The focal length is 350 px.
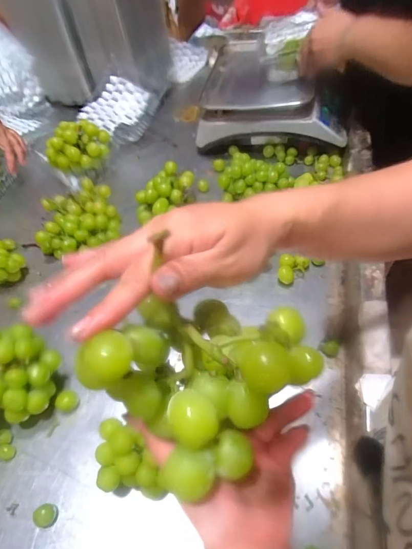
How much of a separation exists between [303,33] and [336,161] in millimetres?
246

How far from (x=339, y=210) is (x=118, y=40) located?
2.319 feet

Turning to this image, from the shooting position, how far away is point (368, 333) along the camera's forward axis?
431mm

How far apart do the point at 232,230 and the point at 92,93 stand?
2.936 feet

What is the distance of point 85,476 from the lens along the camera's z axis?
41.7 centimetres

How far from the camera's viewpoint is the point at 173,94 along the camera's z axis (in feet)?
3.461

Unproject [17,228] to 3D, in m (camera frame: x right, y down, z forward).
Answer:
(-0.458, -0.106, 0.875)

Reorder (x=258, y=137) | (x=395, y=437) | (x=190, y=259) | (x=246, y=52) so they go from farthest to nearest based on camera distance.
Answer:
1. (x=246, y=52)
2. (x=258, y=137)
3. (x=395, y=437)
4. (x=190, y=259)

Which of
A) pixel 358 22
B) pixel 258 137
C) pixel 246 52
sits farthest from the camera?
pixel 246 52

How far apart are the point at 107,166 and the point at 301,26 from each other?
50.3 cm

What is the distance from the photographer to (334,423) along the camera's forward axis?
16.99 inches

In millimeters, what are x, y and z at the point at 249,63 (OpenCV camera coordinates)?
(103, -484, 876)

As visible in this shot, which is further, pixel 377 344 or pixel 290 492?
pixel 377 344

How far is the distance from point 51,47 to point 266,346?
1053mm

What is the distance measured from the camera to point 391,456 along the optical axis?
0.687ft

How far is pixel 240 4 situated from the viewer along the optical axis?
1355mm

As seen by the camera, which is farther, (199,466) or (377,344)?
(377,344)

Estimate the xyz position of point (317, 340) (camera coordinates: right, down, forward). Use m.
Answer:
(0.173, 0.105, 0.523)

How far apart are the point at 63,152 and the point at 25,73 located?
1.377ft

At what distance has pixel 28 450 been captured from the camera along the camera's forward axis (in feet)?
1.465

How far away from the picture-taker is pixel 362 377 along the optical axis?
39.9 cm

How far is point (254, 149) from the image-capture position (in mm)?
868

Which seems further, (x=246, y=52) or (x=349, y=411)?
(x=246, y=52)
